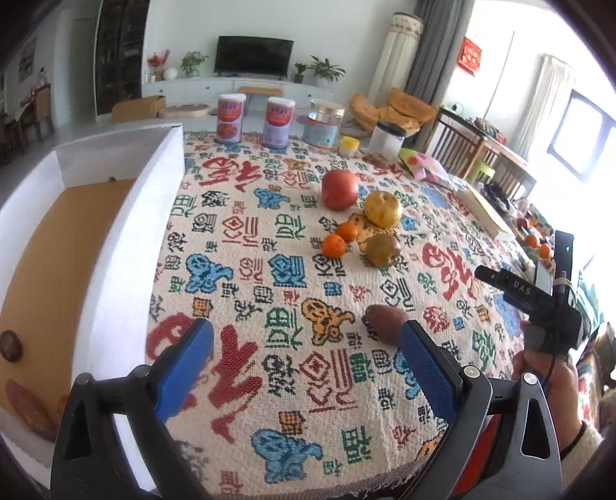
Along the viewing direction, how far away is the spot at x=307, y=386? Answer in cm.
20.4 centimeters or so.

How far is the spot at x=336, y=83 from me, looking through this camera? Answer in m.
Depth: 2.358 meters.

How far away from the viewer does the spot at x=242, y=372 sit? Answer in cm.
20.0 centimeters or so.

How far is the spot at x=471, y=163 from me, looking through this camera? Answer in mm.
Somewhere near 1618 millimeters.

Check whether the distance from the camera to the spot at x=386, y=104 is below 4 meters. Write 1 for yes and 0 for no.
1

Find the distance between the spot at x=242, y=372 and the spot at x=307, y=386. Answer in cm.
Estimated: 6.4 centimeters.

